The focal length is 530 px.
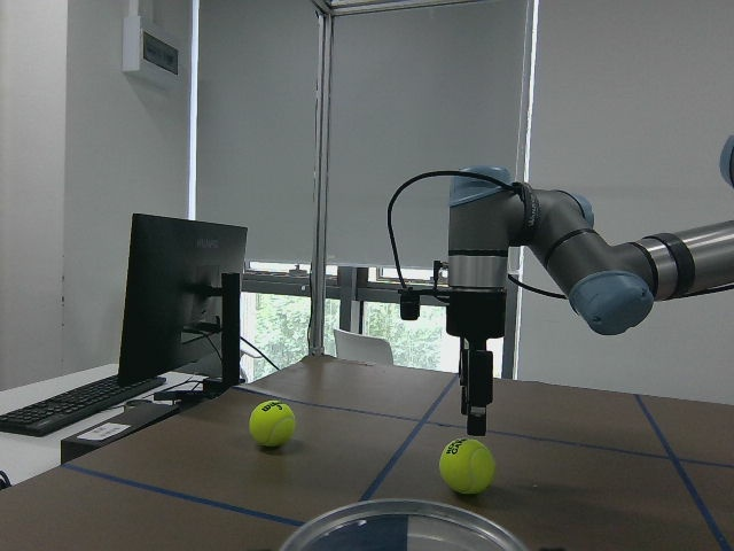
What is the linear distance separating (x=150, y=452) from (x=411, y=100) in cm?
204.7

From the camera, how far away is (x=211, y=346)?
1244 millimetres

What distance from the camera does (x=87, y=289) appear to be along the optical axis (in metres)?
2.144

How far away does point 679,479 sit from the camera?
75.0 centimetres

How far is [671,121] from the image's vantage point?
2109mm

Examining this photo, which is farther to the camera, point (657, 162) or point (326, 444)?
point (657, 162)

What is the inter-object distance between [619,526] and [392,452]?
31.3 cm

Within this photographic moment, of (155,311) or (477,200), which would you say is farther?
(155,311)

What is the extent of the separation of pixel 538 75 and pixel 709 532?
6.663 feet

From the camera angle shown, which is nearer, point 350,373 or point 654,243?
point 654,243

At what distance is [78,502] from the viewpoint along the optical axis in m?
0.606

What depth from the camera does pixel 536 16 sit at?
2.245 meters

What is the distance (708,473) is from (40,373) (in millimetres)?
2213

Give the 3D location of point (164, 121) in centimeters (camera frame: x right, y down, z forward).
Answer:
(-95.2, -73.6, 250.2)

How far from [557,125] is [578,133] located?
0.090 m

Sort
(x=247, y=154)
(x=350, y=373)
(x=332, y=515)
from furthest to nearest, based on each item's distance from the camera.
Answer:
(x=247, y=154) → (x=350, y=373) → (x=332, y=515)

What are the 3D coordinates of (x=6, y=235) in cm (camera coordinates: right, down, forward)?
(-141.5, -16.4, 208.0)

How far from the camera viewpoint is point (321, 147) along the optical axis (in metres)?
1.411

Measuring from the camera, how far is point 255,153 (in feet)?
8.682

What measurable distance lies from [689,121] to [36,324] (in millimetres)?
2685

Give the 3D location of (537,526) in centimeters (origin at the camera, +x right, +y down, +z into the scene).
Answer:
(19.3, 28.1, 60.2)

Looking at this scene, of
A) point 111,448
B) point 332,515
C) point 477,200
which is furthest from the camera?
point 111,448

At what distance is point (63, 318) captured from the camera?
6.699ft
